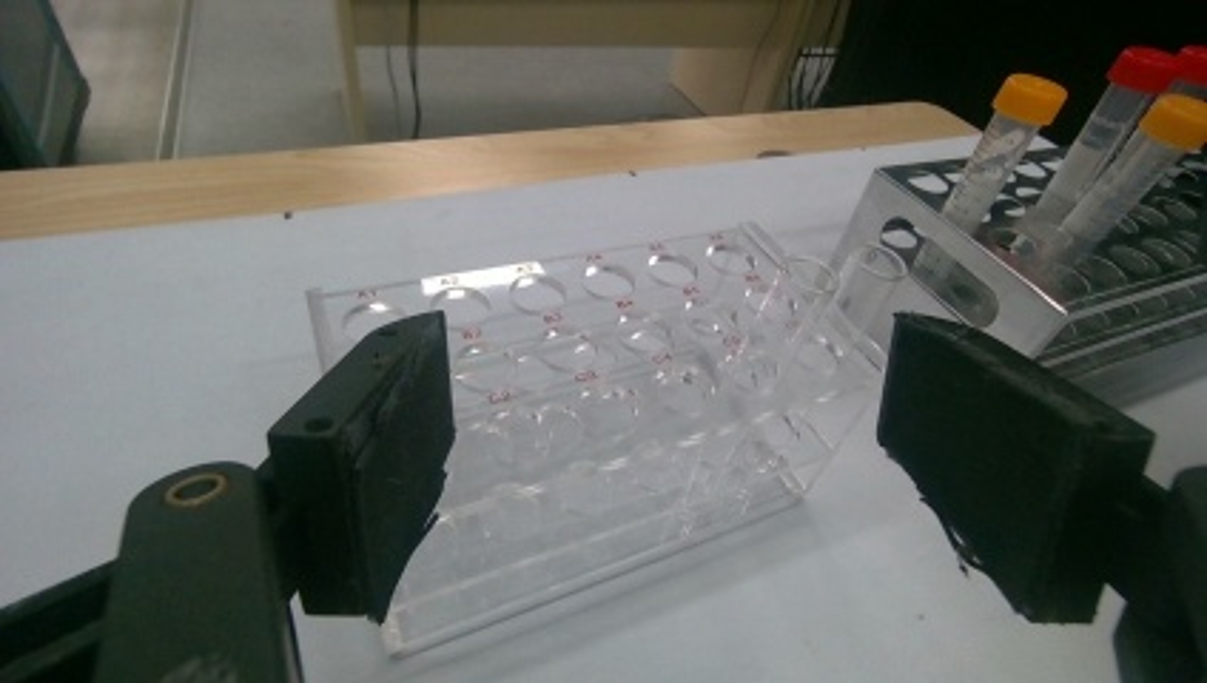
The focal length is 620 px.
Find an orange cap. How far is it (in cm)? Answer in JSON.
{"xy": [1029, 101], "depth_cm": 22.1}
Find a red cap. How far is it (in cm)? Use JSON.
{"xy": [1145, 66], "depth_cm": 24.1}
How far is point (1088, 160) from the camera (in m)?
0.27
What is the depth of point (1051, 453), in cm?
6.8
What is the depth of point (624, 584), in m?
0.20
